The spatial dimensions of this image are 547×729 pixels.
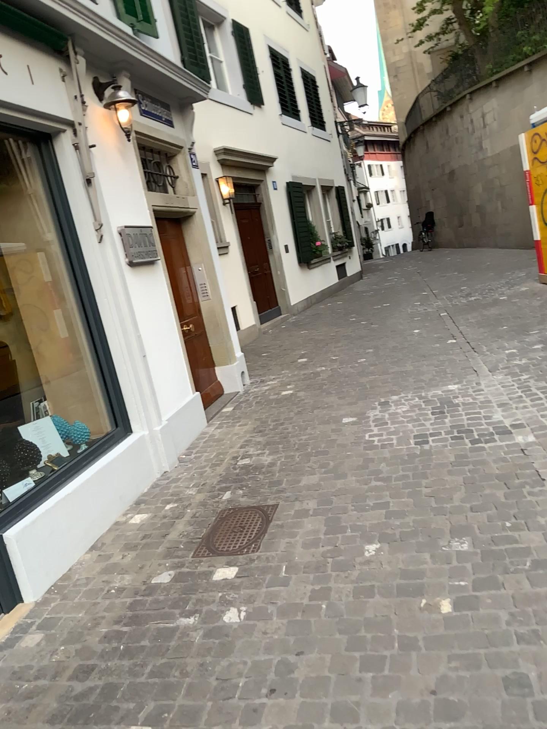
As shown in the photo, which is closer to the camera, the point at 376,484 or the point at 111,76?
the point at 376,484

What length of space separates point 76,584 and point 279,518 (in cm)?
107

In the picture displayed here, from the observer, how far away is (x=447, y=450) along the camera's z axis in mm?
3719

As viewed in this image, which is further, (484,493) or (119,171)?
(119,171)

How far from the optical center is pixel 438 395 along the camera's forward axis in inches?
188

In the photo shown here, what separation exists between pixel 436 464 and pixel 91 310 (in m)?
2.43

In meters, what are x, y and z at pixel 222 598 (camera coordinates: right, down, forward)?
(-0.22, 1.01, 2.61)

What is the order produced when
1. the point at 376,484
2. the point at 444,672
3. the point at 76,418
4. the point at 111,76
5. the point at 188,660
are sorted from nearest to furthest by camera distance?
the point at 444,672
the point at 188,660
the point at 376,484
the point at 76,418
the point at 111,76

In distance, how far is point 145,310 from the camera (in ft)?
15.0

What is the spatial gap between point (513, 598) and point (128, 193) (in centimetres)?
366

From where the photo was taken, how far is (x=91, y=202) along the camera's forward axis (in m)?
4.12

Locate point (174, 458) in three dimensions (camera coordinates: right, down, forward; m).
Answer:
(-0.75, 0.71, 4.49)

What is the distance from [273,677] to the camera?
6.78 feet

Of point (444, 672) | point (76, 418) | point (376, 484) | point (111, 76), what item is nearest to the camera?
point (444, 672)

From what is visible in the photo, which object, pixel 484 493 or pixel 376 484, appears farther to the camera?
pixel 376 484

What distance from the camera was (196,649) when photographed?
7.54 ft

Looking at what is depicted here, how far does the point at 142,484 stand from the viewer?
13.4 feet

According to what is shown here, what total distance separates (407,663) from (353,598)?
1.42ft

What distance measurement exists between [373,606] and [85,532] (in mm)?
1769

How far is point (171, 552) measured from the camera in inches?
123

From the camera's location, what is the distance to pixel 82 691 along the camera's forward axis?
86.3 inches

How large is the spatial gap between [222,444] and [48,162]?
2.32m

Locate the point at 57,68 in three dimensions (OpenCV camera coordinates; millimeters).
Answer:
(-1346, -1820, 3752)
